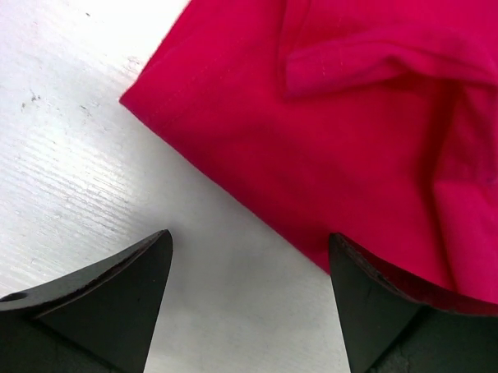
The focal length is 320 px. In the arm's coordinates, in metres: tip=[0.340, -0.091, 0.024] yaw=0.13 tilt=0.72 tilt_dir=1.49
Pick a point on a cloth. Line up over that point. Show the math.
Cloth: pixel (364, 119)
Going straight down, the gripper lands at: (248, 234)
Offset right in the image ~ 0.052 m
Offset up in the image ~ 0.054 m
Image right, in the arm's axes = (cos(yaw), sin(yaw)) = (cos(0.13), sin(0.13)) = (0.992, 0.130)
Image up, in the arm's axes = (-sin(yaw), cos(yaw)) = (-0.130, 0.992)
Move = offset right * image right + offset up * image up = 0.052 * (0.992, 0.130) + 0.054 * (-0.130, 0.992) = (0.045, 0.060) m
New position = tip + move = (0.340, -0.091) + (0.045, 0.060) = (0.385, -0.031) m
Distance to move = sqrt(0.045**2 + 0.060**2) = 0.075 m
Lined up already (within 0.02 m)? 0.075 >= 0.02, so no
